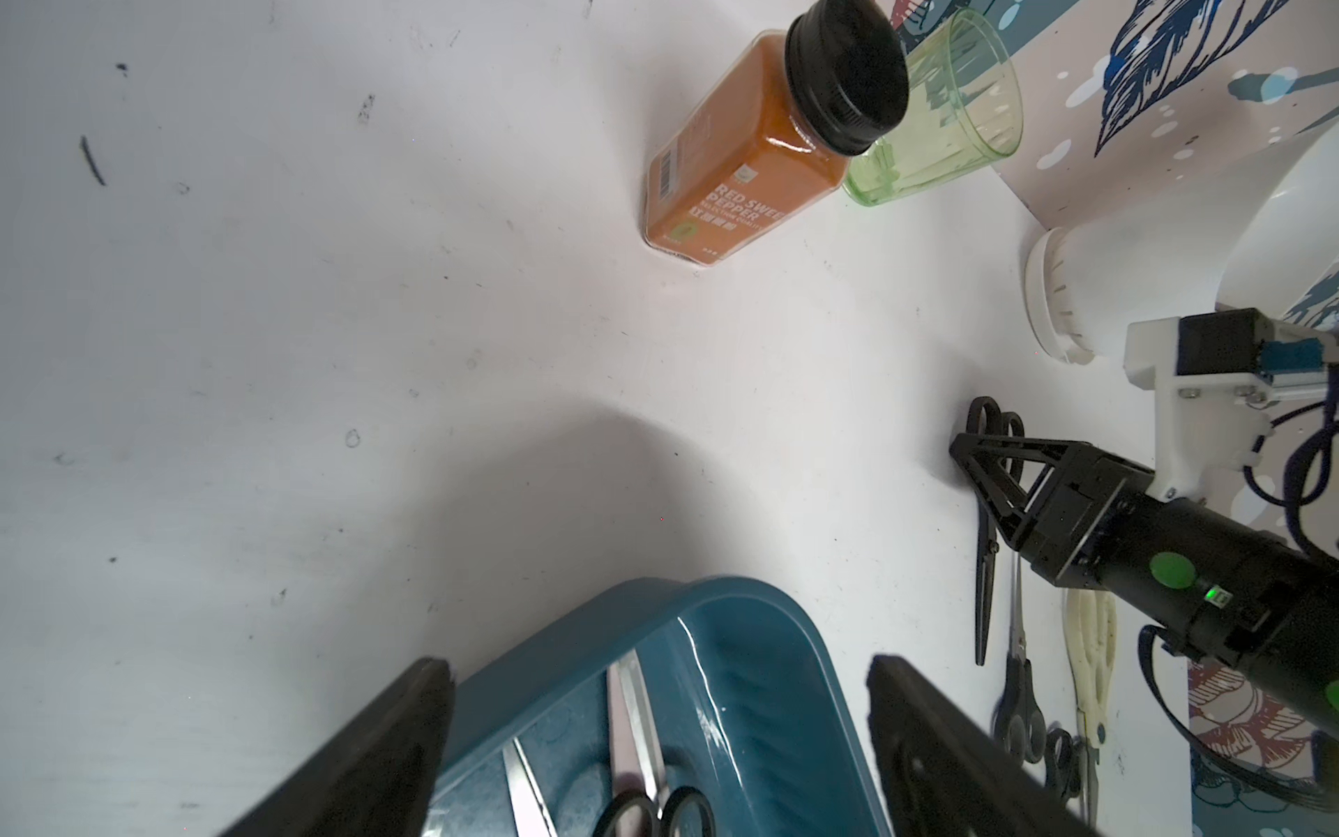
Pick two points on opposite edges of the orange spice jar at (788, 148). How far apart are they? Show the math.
Actual size ≈ 5.5 cm
Edge pixels: (718, 82), (832, 190)
Size in the image = sqrt((832 - 718)^2 + (190 - 82)^2) = 157 px
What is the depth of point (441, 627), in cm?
16.4
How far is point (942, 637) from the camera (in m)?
0.309
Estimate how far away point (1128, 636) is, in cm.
46.4
